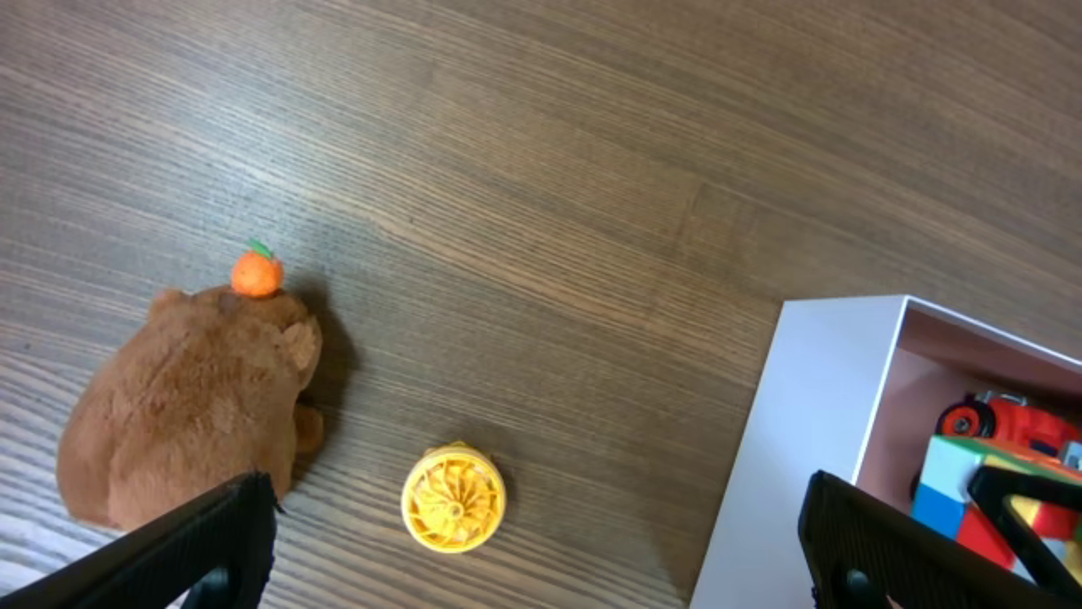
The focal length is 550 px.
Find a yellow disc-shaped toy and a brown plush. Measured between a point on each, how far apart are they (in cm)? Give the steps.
Yellow disc-shaped toy: pixel (452, 493), depth ≈ 26.9 cm
Brown plush: pixel (190, 416), depth ≈ 20.1 cm
Offset across the image ≈ 10.0 cm
Depth offset = 26.9 - 20.1 = 6.8 cm
Straight-line distance = √(offset across the image² + depth offset²) = √(10.0² + 6.8²) = 12.1 cm
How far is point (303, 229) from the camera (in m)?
0.288
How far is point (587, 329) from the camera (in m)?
0.309
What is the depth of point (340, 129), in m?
0.293
